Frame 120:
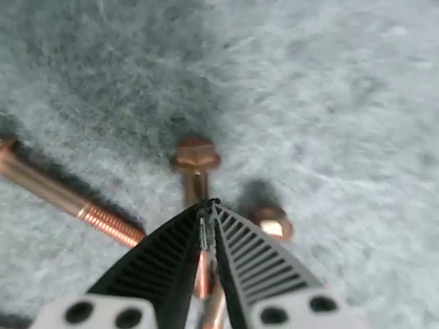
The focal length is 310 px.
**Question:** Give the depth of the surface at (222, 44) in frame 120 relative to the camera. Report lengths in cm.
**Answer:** 10.9

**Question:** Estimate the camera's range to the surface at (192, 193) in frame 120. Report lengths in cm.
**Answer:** 12.0

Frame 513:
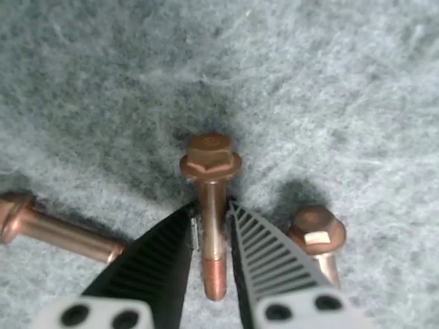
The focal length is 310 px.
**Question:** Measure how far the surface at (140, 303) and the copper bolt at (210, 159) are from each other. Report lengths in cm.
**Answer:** 4.2

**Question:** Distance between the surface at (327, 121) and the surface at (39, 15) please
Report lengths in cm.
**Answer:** 8.6

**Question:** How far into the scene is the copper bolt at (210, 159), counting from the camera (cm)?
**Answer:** 8.9

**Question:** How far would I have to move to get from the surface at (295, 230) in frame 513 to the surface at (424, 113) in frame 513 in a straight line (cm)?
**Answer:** 5.2

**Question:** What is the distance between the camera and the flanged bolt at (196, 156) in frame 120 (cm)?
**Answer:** 11.3

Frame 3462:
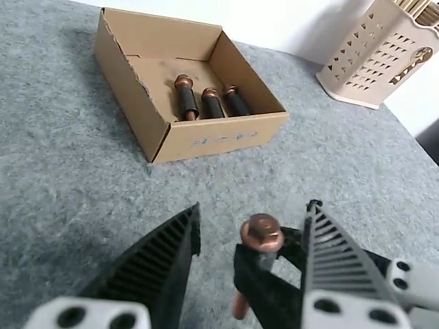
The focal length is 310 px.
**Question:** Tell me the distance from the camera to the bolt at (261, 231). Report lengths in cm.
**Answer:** 14.3

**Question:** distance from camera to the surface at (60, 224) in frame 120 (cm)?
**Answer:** 12.1

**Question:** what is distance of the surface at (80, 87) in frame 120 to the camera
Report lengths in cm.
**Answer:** 10.8

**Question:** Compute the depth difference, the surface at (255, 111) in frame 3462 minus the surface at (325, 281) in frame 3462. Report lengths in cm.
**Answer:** 29.4

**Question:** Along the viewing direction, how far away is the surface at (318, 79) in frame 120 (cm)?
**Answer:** 11.5

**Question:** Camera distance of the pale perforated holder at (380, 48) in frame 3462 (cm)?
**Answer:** 50.3

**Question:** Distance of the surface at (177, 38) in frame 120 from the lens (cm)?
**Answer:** 10.7

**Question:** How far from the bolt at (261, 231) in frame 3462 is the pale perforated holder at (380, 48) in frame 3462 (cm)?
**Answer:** 48.6

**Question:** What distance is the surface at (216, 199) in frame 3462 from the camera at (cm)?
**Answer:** 28.0

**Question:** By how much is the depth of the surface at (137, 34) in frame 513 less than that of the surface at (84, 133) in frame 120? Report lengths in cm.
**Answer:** 2.7

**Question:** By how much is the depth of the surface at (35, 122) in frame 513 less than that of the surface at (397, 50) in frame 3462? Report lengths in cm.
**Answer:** 42.0

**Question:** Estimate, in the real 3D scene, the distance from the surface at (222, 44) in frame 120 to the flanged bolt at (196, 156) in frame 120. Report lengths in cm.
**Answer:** 4.1

